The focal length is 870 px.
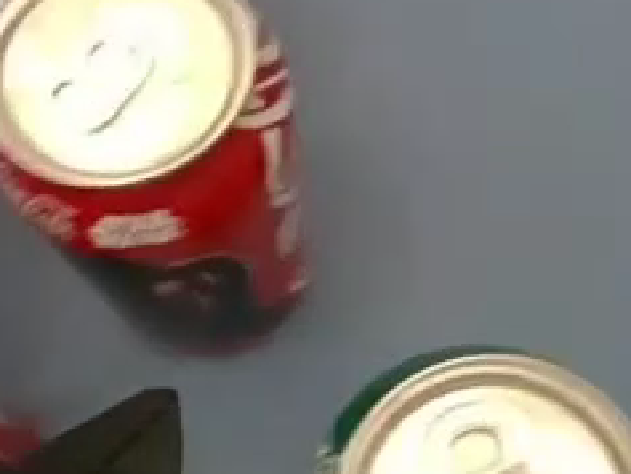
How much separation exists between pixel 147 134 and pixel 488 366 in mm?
76

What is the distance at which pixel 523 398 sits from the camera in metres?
0.141

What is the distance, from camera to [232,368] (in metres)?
0.269

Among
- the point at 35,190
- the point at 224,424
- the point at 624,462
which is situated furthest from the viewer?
the point at 224,424

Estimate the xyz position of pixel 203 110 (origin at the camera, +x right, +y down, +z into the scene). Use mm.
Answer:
(-21, -24, 167)

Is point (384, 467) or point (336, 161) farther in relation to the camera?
point (336, 161)

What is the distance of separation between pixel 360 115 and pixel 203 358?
0.324ft

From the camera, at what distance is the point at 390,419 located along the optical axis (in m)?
0.142

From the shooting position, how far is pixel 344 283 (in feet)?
0.913

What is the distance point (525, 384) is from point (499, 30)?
198mm

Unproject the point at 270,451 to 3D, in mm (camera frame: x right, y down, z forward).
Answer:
(-13, 65, 259)

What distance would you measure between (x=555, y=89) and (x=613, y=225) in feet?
0.177

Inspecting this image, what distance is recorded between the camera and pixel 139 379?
0.884ft

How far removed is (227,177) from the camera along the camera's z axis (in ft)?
0.561

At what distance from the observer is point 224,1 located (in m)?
0.175

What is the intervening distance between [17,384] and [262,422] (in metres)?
0.077

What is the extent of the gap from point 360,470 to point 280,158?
7.2 cm

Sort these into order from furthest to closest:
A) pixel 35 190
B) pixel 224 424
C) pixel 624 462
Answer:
pixel 224 424 → pixel 35 190 → pixel 624 462

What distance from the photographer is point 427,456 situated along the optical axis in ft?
0.456

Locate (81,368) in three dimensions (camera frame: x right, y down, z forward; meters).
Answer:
(-0.073, 0.041, 0.272)

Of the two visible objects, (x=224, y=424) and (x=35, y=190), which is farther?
(x=224, y=424)

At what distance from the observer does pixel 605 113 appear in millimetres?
297

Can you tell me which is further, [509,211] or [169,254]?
[509,211]
